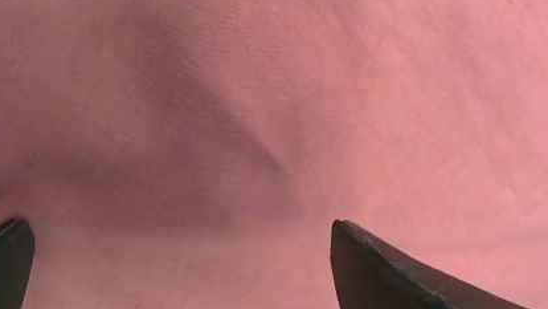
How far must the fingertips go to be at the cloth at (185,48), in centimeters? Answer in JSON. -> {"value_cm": 5.2}
